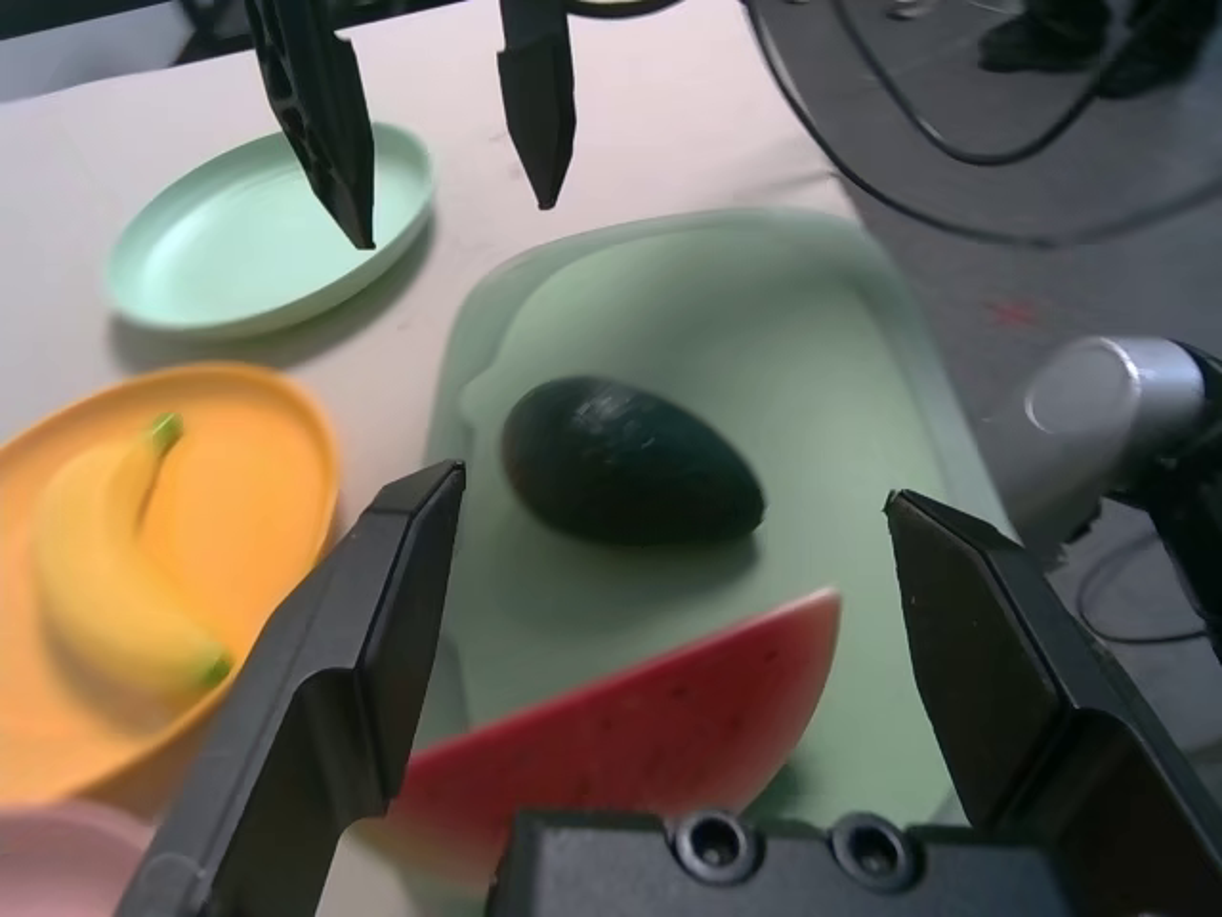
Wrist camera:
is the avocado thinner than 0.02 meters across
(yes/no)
No.
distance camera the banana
Approx. 0.276 meters.
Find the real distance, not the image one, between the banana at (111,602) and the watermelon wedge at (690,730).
Approx. 0.223 meters.
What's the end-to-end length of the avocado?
Approx. 0.089 meters.
